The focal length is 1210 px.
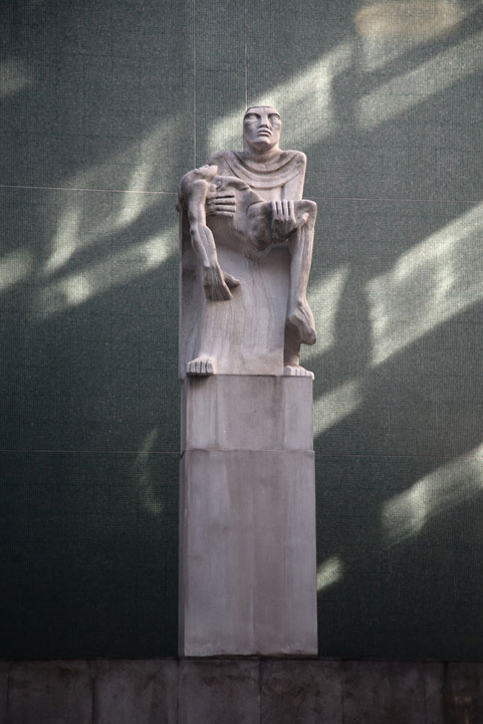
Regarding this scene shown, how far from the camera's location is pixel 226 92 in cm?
1861

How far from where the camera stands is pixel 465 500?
58.5ft

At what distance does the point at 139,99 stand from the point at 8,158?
85.9 inches

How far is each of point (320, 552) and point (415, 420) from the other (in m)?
2.47

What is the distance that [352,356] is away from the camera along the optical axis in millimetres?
18187

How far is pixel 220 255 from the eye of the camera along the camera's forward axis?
13017 mm

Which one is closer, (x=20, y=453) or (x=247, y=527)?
(x=247, y=527)

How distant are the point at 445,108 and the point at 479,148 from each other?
2.69ft

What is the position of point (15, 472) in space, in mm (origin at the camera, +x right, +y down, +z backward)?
(-3213, 1571, -17172)

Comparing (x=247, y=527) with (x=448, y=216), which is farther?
(x=448, y=216)

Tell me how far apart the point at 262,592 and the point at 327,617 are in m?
5.57

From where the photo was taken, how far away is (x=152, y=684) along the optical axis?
11.1 meters

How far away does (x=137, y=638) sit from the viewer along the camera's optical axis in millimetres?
16747

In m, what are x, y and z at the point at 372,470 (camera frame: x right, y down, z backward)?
(1.93, 1.60, -17.81)

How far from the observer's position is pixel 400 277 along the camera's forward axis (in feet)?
60.7

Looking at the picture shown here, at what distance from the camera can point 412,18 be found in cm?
1928

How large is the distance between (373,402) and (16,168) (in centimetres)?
637

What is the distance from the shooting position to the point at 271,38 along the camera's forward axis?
744 inches

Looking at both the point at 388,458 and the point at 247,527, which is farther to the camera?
the point at 388,458

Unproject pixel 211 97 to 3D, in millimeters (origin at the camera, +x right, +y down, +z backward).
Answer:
(-463, -4056, -18550)

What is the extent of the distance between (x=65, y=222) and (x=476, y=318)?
6.41 metres
